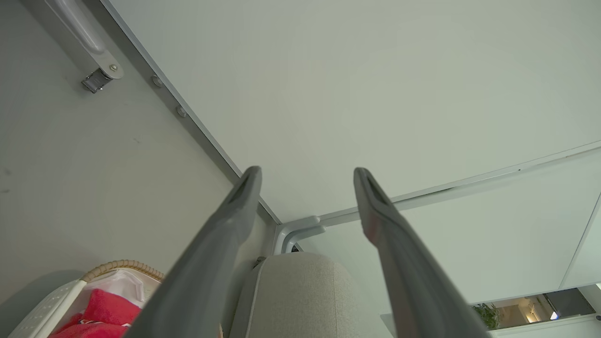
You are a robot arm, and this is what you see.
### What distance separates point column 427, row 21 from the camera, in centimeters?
About 46 cm from the camera.

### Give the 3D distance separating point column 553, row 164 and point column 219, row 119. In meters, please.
Roughly 0.95 m.

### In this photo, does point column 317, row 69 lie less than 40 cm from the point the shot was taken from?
No

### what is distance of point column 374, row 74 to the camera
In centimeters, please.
It's about 54 cm away.

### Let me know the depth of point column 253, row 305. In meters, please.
It's roughly 0.61 m from the lens.

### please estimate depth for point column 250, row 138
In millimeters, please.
I'd say 687 mm.

